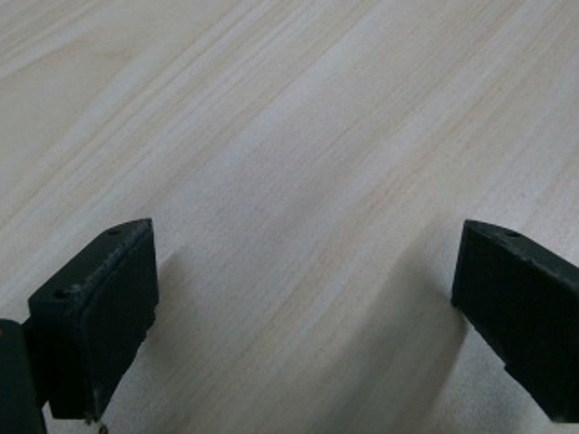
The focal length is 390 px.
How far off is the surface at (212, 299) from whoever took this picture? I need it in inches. 4.1 inches
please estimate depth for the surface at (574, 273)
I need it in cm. 6.8 centimeters
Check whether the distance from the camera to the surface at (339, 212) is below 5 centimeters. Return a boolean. false
